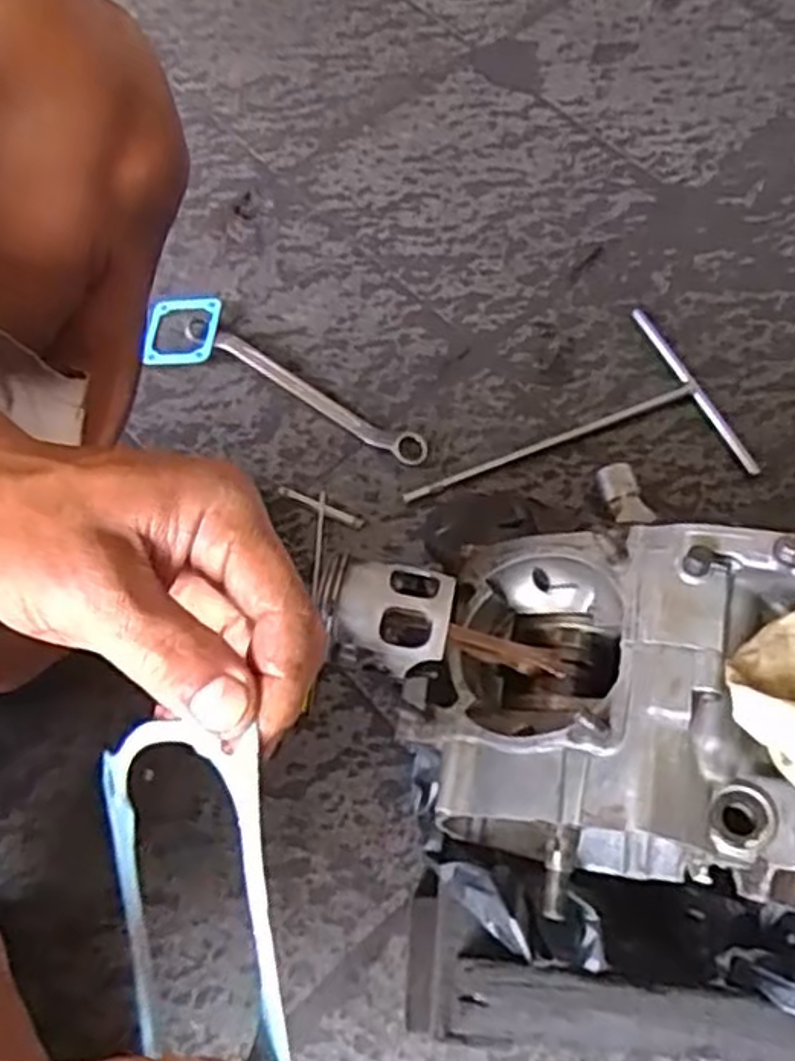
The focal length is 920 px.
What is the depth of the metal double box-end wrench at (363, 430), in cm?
82.9
